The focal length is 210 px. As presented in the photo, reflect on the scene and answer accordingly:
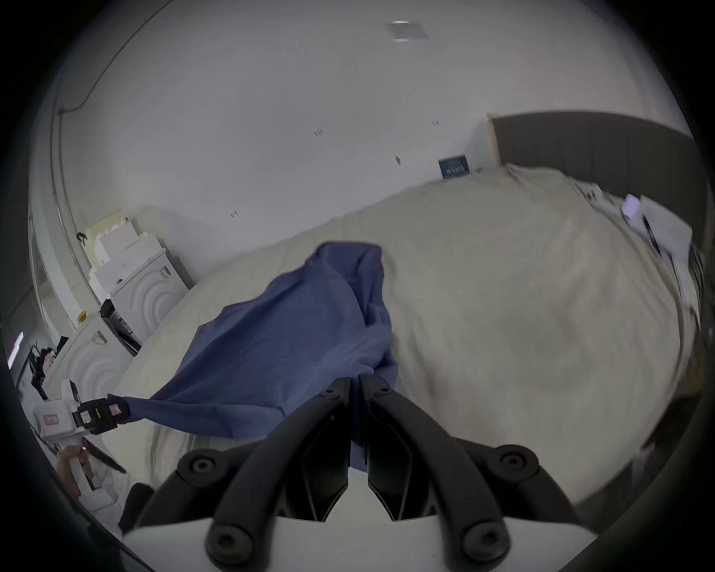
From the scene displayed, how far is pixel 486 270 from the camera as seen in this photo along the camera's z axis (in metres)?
0.33

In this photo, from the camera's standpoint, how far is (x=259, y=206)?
1080 millimetres

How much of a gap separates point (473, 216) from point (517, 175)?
1.471ft

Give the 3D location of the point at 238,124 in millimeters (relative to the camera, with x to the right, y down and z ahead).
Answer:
(-655, -885, 815)

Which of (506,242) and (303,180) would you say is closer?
(506,242)

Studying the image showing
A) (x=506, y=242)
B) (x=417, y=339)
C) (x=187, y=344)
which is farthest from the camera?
(x=187, y=344)

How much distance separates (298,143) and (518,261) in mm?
1106

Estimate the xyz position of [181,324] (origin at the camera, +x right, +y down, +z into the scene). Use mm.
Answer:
(-700, 150, 644)

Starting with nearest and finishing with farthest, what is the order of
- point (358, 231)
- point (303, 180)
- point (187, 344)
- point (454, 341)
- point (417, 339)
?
point (454, 341) < point (417, 339) < point (187, 344) < point (358, 231) < point (303, 180)

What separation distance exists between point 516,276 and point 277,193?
1157 millimetres

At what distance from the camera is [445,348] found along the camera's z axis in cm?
24.6

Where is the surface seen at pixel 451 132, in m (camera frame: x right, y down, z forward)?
(0.519, -0.853, 0.896)

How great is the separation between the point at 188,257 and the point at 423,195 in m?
1.57

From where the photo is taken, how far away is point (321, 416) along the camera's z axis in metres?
0.07

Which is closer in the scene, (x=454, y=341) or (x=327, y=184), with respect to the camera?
(x=454, y=341)

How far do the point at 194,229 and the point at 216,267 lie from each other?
1.003 feet

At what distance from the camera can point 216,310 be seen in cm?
60.5

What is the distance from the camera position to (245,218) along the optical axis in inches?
43.65

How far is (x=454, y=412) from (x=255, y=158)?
129.9 cm

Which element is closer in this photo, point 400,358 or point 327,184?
point 400,358

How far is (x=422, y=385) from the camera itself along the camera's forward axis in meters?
0.22

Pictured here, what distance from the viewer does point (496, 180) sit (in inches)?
26.81

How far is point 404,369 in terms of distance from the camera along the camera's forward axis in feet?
0.80
